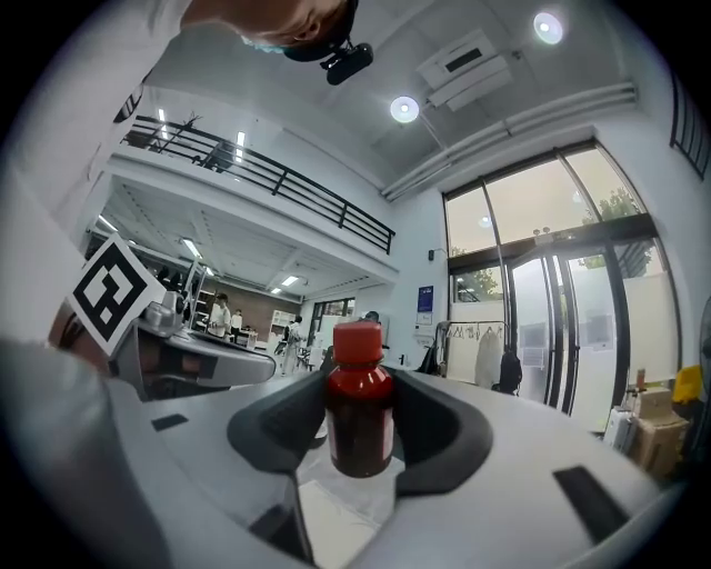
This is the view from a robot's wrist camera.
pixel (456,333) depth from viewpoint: 2.21 m
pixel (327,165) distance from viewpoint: 3.15 m
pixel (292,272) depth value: 4.49 m
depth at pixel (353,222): 3.25 m
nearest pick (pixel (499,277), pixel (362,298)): Pixel (499,277)
